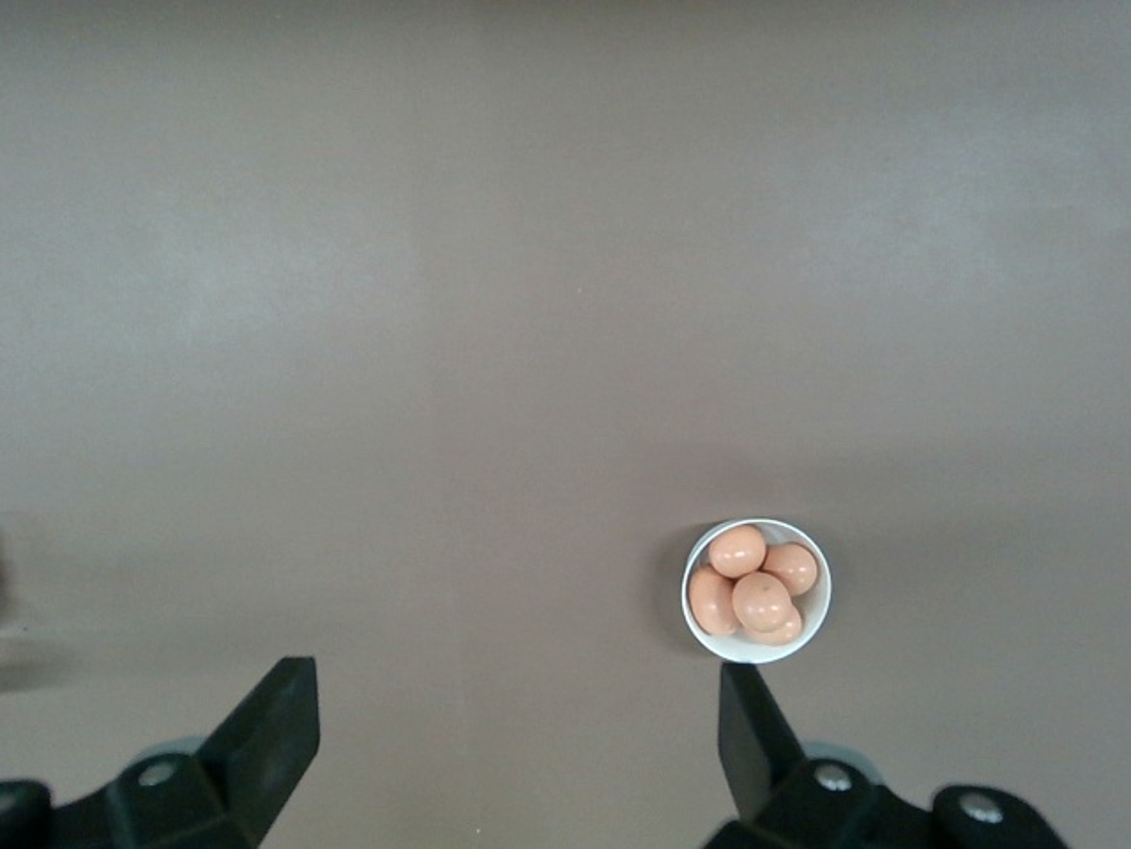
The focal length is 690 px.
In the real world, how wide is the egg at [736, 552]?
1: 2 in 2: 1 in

1: 2 in

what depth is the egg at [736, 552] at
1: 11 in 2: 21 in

2: 21 in

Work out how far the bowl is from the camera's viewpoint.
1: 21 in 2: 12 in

1: 21 in

